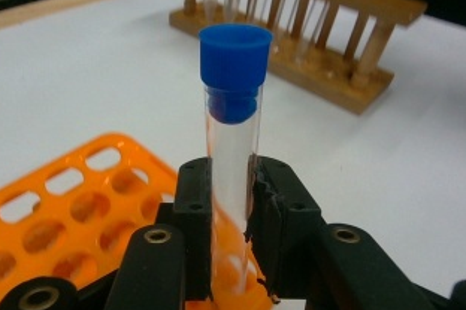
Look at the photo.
Prompt: Check whether the camera can see a blue cap.
Response: yes

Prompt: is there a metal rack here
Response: no

Prompt: Do you see an orange tube rack anywhere?
Response: yes

